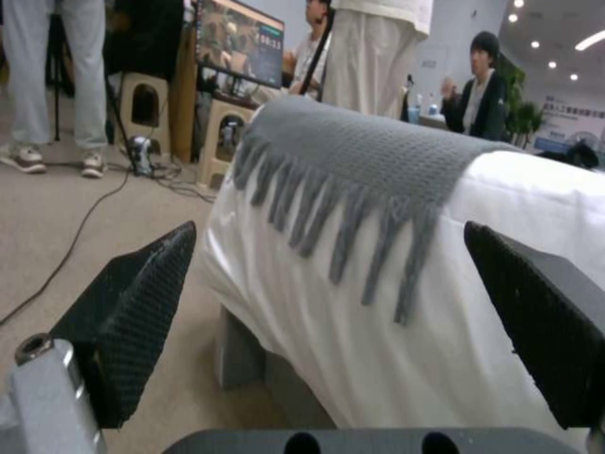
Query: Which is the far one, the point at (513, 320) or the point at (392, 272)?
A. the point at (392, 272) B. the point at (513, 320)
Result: A
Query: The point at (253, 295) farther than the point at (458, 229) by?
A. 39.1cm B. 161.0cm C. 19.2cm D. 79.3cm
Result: C
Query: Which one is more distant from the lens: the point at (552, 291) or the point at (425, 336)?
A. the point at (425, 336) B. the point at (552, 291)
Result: A
